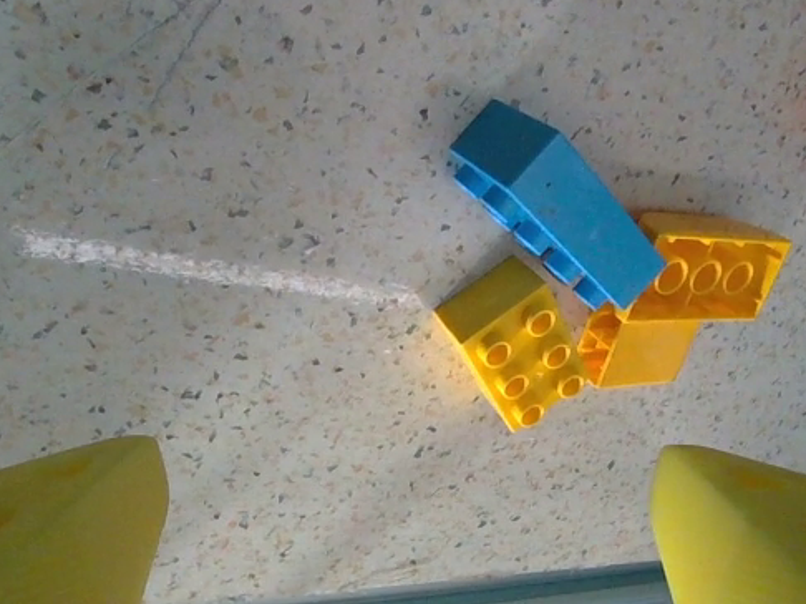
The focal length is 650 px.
Of the blue lego at (554, 199) and the yellow lego at (516, 342), the one farther from the camera is the yellow lego.
Judging from the image, the blue lego at (554, 199) is about 0.07 m long.
The actual distance between the yellow lego at (516, 342) and the blue lego at (554, 199) is close to 0.05 m.
The desk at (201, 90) appears at a camera distance of 0.15 m.
